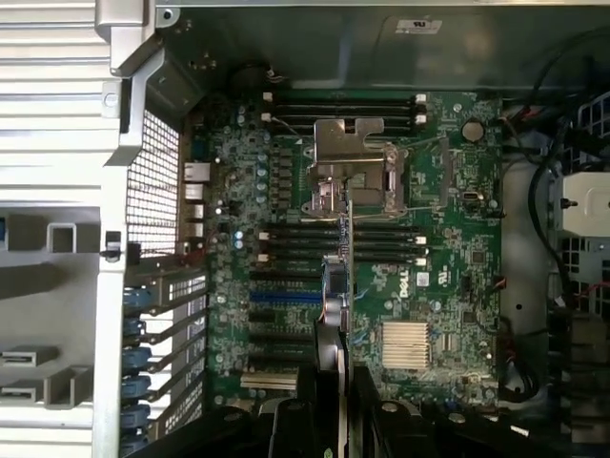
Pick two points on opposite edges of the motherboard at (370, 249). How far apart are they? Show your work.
Actual size ≈ 29.2 cm
Endpoints: (201, 248), (500, 251)
Size in the image = √((500 - 201)² + (251 - 248)²) = 299 px
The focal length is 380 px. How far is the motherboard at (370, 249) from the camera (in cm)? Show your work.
Depth = focal length × actual size / size in the image = 380 × 29.2 / 299 = 37.1 cm
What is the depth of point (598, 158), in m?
0.332
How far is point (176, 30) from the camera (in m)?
0.247
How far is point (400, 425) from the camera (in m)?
0.089
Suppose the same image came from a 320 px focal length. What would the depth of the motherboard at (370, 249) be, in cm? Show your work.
Depth = focal length × actual size / size in the image = 320 × 29.2 / 299 = 31.3 cm
